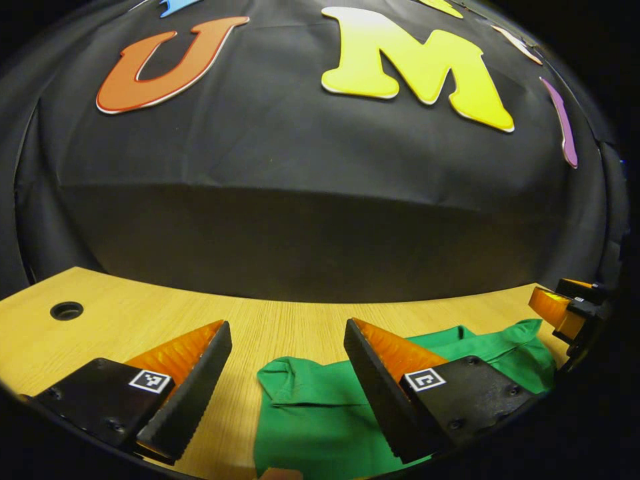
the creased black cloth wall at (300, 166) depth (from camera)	21.8 centimetres.
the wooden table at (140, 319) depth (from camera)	17.8 centimetres.
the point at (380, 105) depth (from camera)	21.1 centimetres.
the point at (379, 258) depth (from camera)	27.0 centimetres.
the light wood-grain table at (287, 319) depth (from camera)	25.2 centimetres.
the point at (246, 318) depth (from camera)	24.0 centimetres.
